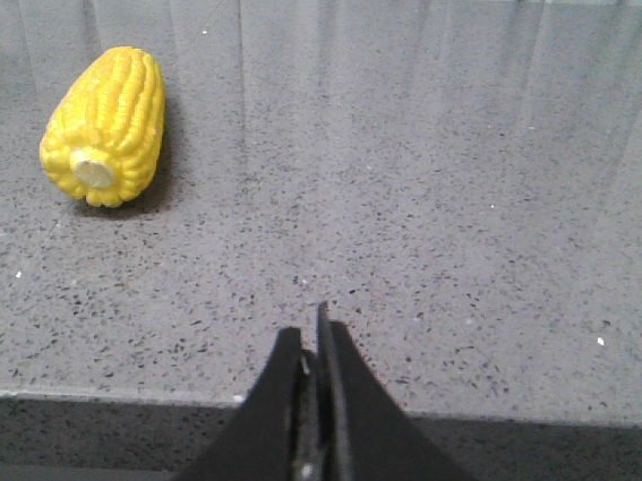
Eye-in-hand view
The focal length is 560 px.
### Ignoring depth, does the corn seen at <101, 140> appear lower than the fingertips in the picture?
no

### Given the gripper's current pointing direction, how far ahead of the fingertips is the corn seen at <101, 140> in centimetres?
14.5

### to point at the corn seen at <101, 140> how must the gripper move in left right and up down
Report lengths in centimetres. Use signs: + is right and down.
[-9.3, -1.5]

